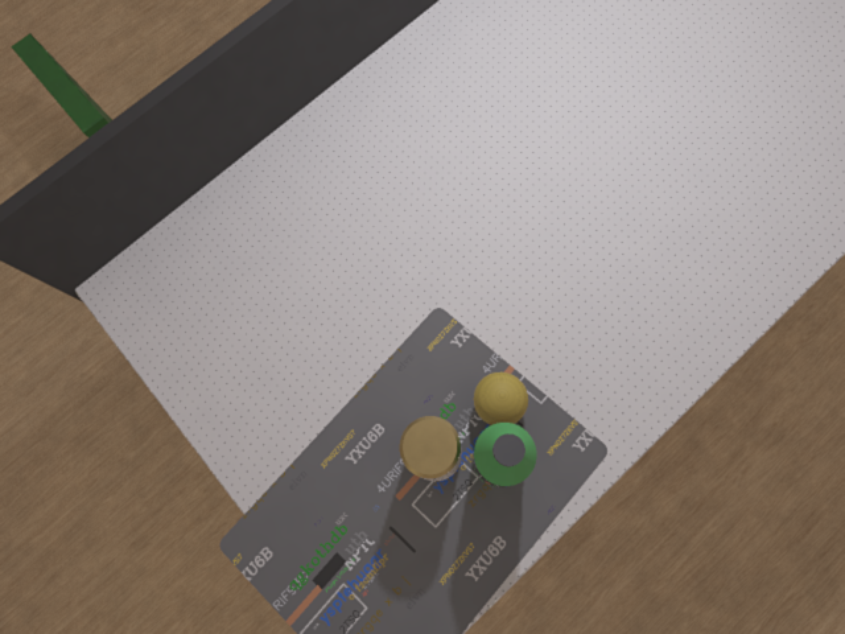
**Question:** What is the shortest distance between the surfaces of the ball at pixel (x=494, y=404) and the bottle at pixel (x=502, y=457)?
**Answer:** 6 mm.

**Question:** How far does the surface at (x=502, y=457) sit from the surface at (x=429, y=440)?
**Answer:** 104 mm.

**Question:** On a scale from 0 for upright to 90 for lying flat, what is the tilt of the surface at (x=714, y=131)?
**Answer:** 90°.

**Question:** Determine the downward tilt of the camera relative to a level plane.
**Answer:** 73°.

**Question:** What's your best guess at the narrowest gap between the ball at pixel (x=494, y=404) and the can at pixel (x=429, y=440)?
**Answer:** 37 mm.

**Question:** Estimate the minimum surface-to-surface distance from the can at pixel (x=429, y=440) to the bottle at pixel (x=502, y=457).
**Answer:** 14 mm.

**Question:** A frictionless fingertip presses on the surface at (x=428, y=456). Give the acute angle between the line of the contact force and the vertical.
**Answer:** 0°.

